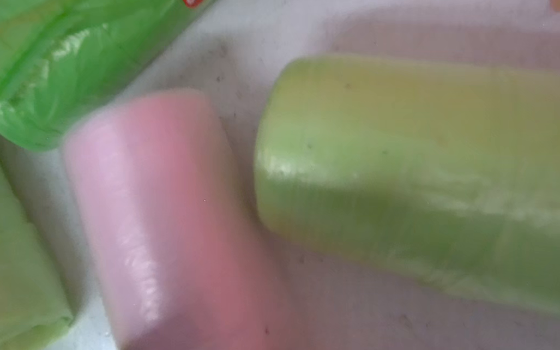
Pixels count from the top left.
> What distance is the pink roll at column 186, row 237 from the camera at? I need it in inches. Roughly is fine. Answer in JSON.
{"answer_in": 4}
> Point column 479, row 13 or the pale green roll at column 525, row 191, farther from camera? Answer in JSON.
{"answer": "point column 479, row 13"}
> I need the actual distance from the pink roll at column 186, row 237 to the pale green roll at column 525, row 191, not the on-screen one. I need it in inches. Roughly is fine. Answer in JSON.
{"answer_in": 3}
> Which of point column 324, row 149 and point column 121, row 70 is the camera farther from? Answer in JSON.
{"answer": "point column 121, row 70"}
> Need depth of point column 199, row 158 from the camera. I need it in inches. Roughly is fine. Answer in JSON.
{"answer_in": 4}
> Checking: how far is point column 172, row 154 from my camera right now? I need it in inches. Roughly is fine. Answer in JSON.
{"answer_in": 4}
